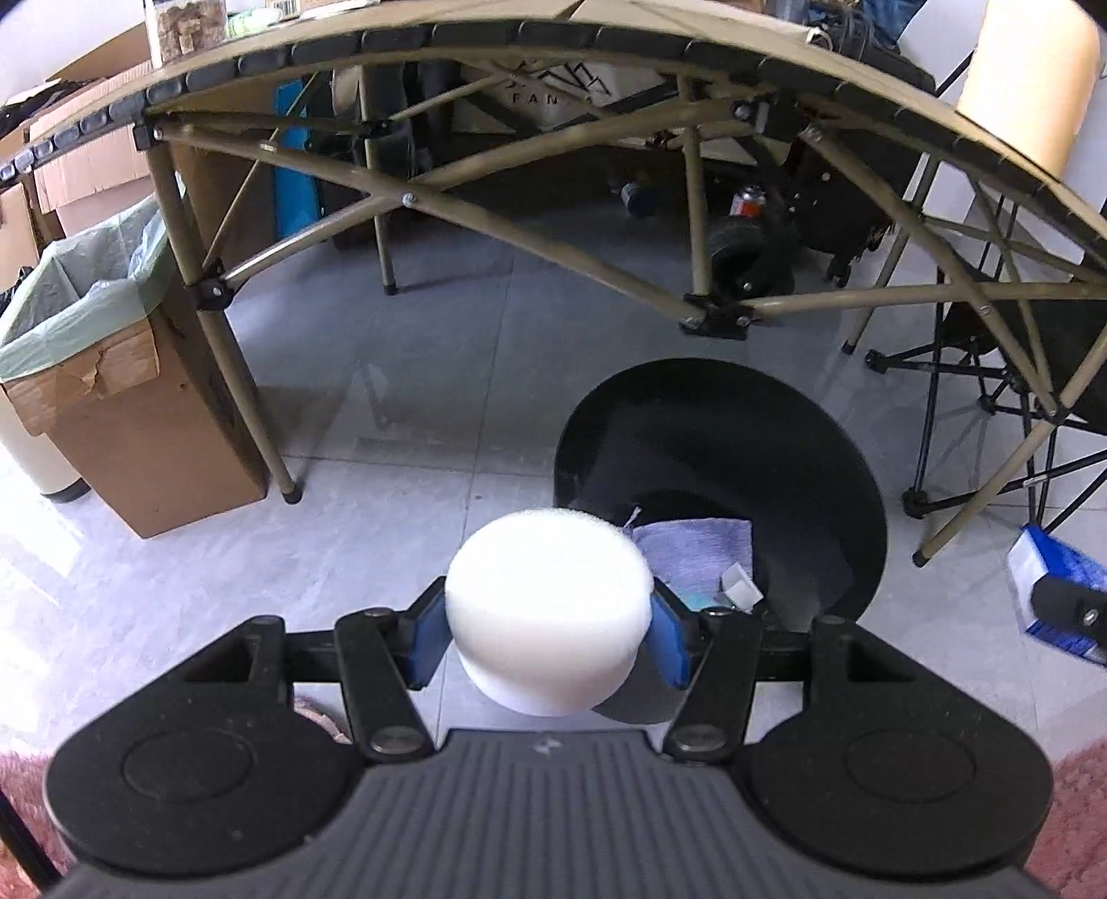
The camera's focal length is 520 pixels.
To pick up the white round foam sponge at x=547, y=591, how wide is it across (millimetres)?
51 mm
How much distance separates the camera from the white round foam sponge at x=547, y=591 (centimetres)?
12.3 cm
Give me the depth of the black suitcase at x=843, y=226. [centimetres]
81.6 cm
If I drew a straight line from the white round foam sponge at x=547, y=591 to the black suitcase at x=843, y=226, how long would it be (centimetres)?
102.3 cm
